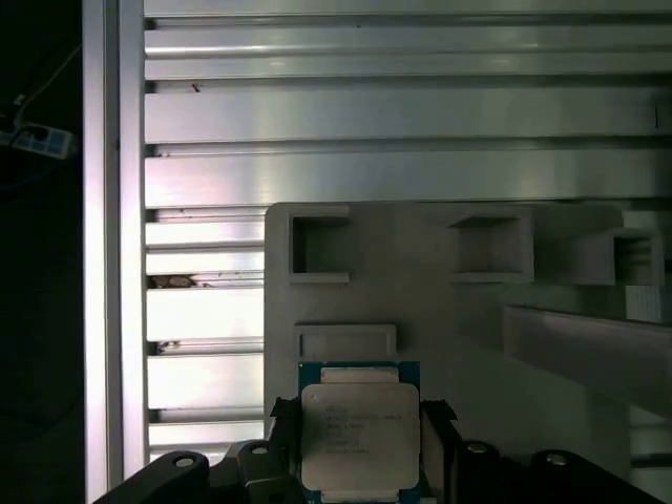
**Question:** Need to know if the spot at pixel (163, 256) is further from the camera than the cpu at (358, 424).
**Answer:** Yes

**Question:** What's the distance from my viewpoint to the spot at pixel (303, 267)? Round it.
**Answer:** 23 cm

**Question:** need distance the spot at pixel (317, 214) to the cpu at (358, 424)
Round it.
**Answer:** 10 cm

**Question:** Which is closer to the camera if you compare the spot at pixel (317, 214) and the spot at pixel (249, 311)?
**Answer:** The spot at pixel (317, 214)

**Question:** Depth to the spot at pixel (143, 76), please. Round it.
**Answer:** 25 cm

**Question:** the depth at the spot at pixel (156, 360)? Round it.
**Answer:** 25 cm

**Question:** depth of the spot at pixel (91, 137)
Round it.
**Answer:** 25 cm

